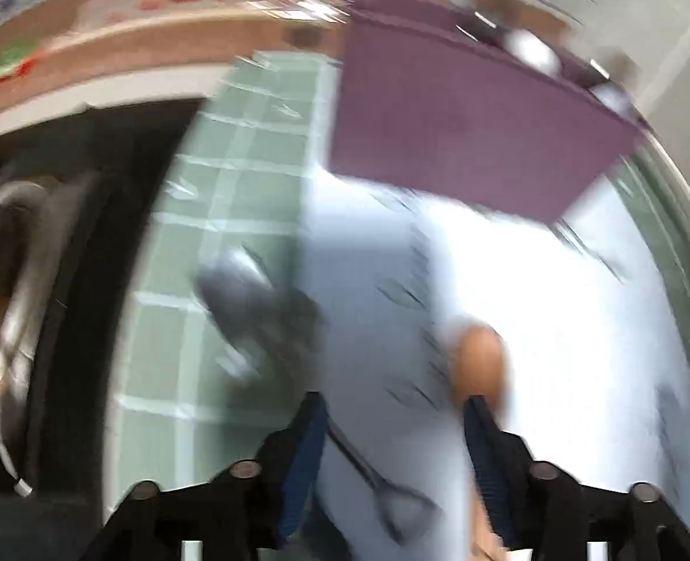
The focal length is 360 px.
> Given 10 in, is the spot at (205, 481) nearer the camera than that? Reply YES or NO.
YES.
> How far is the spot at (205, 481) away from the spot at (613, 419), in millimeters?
Approximately 217 mm.
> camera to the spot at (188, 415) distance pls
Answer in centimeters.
It's roughly 13.1 cm from the lens.
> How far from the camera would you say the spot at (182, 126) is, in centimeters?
I'd say 21.8 cm.
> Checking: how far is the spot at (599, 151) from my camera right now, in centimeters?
Around 15.4 cm.
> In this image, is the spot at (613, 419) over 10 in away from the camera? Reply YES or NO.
NO.
